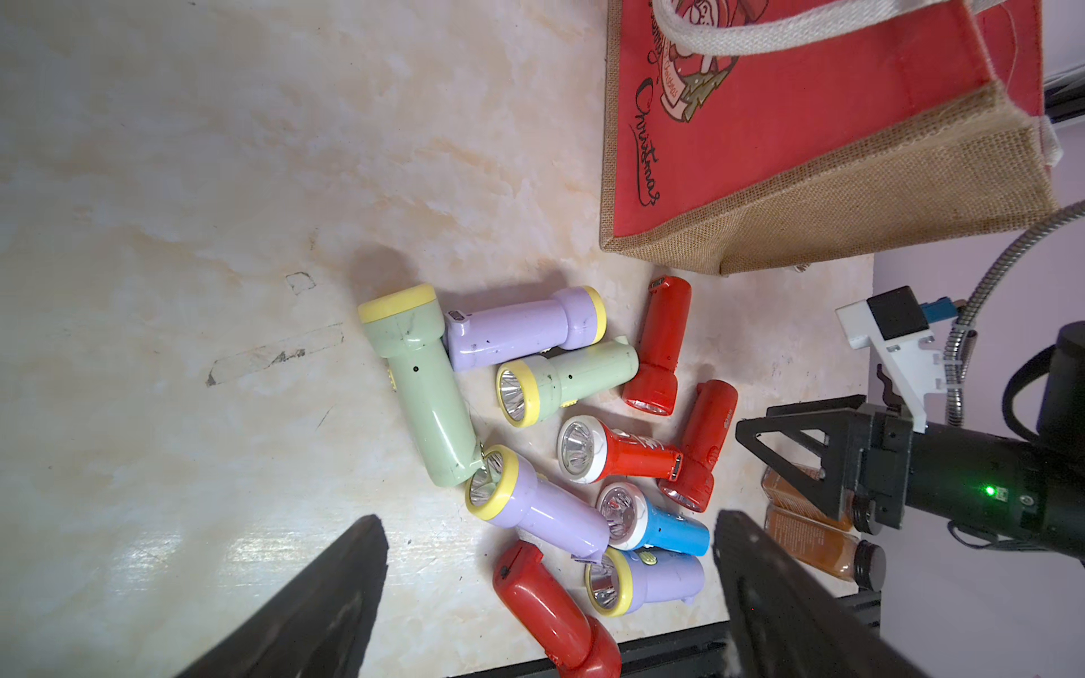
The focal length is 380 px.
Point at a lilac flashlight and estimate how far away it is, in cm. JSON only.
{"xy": [499, 335], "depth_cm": 25.5}
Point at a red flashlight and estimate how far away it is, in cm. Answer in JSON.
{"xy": [574, 639], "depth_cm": 27.6}
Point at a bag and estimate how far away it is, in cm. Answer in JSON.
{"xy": [860, 142], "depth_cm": 19.1}
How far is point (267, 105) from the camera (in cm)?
22.1
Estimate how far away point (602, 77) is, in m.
0.36
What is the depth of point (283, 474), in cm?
21.9
